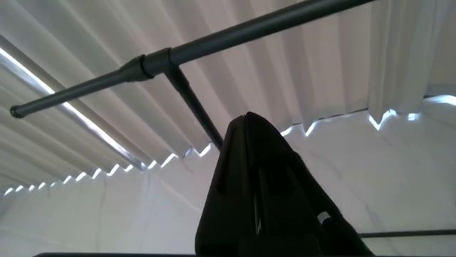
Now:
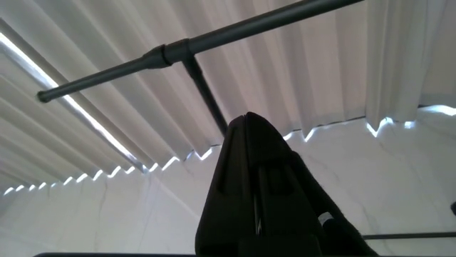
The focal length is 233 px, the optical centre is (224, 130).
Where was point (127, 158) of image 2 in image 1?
[125, 157]
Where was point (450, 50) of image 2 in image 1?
out of view
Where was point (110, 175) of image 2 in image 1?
[108, 173]
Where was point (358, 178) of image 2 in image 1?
[361, 174]
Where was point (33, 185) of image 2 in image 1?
[32, 186]
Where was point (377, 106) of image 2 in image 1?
[380, 99]
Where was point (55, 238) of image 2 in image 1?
[57, 237]
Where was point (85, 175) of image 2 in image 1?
[84, 174]
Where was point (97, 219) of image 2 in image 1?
[98, 218]
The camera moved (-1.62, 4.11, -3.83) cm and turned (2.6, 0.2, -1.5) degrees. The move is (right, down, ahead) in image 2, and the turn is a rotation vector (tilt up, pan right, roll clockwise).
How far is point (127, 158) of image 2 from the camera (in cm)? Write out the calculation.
Same point in image 1: (125, 157)
Lens distortion: small
With the camera's turn undone = (125, 157) rotated by (-2.6, -0.2, 1.5) degrees = (123, 165)
Parallax in y = 165 - 158 = 7 px, too small to triangulate
Depth by eye ~ 173.7 cm
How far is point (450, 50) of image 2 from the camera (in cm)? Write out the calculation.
Same point in image 1: out of view, so can't triangulate
Depth by eye ~ 103.3 cm
